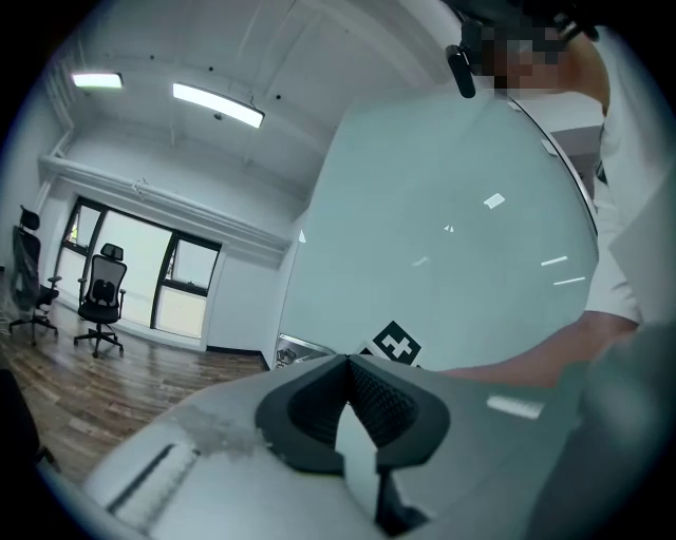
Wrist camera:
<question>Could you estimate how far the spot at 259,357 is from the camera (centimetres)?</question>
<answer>227 centimeters</answer>
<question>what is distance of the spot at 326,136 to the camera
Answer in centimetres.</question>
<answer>180 centimeters</answer>
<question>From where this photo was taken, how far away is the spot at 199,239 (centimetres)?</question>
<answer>199 centimeters</answer>
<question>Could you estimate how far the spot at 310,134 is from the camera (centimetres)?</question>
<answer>170 centimeters</answer>
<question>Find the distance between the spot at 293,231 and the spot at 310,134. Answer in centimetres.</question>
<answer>148 centimeters</answer>
